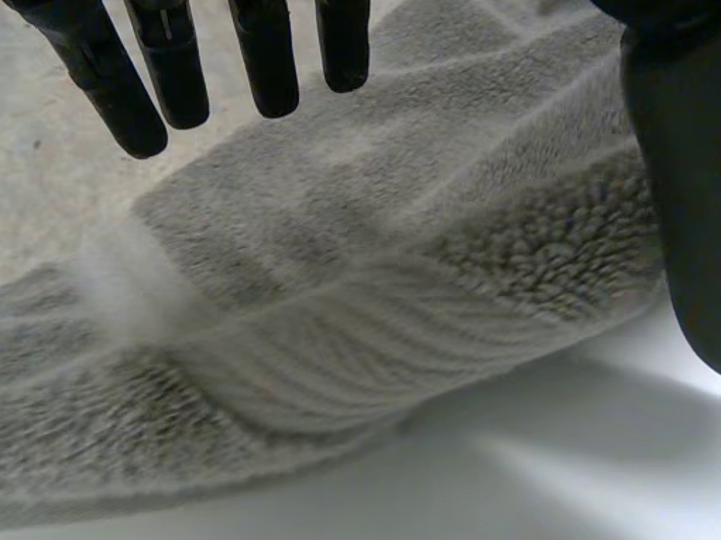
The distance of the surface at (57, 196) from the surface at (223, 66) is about 20 centimetres.
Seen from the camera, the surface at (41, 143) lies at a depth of 49 centimetres.
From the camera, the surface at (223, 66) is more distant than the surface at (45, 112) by 7 centimetres.
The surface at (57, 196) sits 50 centimetres from the camera.
